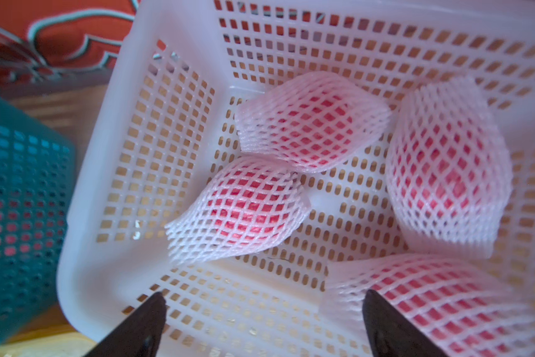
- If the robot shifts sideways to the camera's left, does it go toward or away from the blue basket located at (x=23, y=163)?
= toward
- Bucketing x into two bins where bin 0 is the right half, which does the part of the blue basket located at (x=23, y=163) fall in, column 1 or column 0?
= column 1
